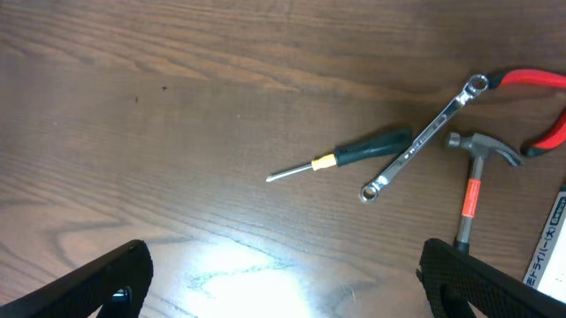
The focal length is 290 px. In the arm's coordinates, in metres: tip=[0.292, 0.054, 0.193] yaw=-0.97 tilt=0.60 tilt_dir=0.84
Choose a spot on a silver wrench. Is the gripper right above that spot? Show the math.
Silver wrench: at (476, 85)
Going straight down, the gripper lands at: (312, 222)
Offset right in the image ≈ 0.161 m
Offset up in the image ≈ 0.134 m
Image right, in the arm's axes = (cos(yaw), sin(yaw)) = (cos(-0.97), sin(-0.97)) = (0.565, -0.825)
Image up, in the arm's axes = (-sin(yaw), cos(yaw)) = (0.825, 0.565)
Move = offset right · image right + offset up · image up = 0.161 · (0.565, -0.825) + 0.134 · (0.825, 0.565) = (0.202, -0.057) m
New position = tip + move = (0.292, 0.054) + (0.202, -0.057) = (0.494, -0.003) m
Length of the move = √(0.202² + (-0.057)²) = 0.210 m
Lined up (within 0.02 m)? 0.210 ≥ 0.02, so no
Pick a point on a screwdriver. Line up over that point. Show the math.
Screwdriver: at (390, 142)
Going straight down, the gripper lands at: (312, 222)
Offset right in the image ≈ 0.077 m
Offset up in the image ≈ 0.078 m
Image right, in the arm's axes = (cos(yaw), sin(yaw)) = (cos(-0.97), sin(-0.97)) = (0.565, -0.825)
Image up, in the arm's axes = (-sin(yaw), cos(yaw)) = (0.825, 0.565)
Move = offset right · image right + offset up · image up = 0.077 · (0.565, -0.825) + 0.078 · (0.825, 0.565) = (0.108, -0.019) m
New position = tip + move = (0.292, 0.054) + (0.108, -0.019) = (0.400, 0.035) m
Length of the move = √(0.108² + (-0.019)²) = 0.110 m
Lined up before moving (within 0.02 m)? 0.110 ≥ 0.02, so no
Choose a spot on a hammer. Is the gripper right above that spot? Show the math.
Hammer: at (478, 144)
Going straight down, the gripper lands at: (312, 222)
Offset right in the image ≈ 0.157 m
Offset up in the image ≈ 0.075 m
Image right, in the arm's axes = (cos(yaw), sin(yaw)) = (cos(-0.97), sin(-0.97)) = (0.565, -0.825)
Image up, in the arm's axes = (-sin(yaw), cos(yaw)) = (0.825, 0.565)
Move = offset right · image right + offset up · image up = 0.157 · (0.565, -0.825) + 0.075 · (0.825, 0.565) = (0.151, -0.087) m
New position = tip + move = (0.292, 0.054) + (0.151, -0.087) = (0.443, -0.033) m
Length of the move = √(0.151² + (-0.087)²) = 0.174 m
Lined up (within 0.02 m)? 0.174 ≥ 0.02, so no
